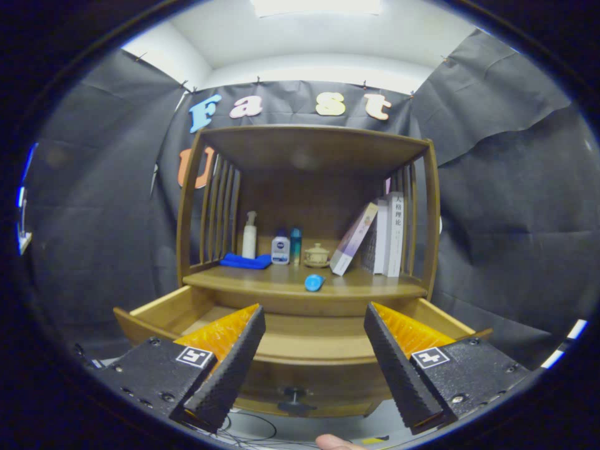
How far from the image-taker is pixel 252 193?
2.349 ft

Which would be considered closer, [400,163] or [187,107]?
[400,163]

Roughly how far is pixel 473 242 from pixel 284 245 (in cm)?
79.8

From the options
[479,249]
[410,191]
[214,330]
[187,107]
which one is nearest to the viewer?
[214,330]

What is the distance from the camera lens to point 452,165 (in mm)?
750

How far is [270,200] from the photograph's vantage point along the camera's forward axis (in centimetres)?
71.1

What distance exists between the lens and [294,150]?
50.8 cm

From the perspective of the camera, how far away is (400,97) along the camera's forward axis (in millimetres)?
1066

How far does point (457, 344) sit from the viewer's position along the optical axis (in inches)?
2.12

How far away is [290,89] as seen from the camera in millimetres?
1153

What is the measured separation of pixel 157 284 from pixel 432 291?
1.36 meters

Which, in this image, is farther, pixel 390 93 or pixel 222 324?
pixel 390 93

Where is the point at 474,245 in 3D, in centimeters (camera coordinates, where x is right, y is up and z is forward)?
(74.6, -10.2, 61.5)

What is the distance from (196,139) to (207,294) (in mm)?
426

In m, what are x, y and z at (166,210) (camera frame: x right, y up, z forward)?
(-0.815, 0.104, 1.019)

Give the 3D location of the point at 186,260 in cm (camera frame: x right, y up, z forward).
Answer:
(-25.4, -8.7, 38.9)

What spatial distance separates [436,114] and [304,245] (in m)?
1.15

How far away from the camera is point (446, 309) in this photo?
0.68 meters

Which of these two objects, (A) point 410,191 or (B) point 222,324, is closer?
(B) point 222,324

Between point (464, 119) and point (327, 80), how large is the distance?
1086 millimetres

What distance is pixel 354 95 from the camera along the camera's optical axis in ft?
3.68

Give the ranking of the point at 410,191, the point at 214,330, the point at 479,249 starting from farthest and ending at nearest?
the point at 479,249 → the point at 410,191 → the point at 214,330

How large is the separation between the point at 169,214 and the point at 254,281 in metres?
0.94
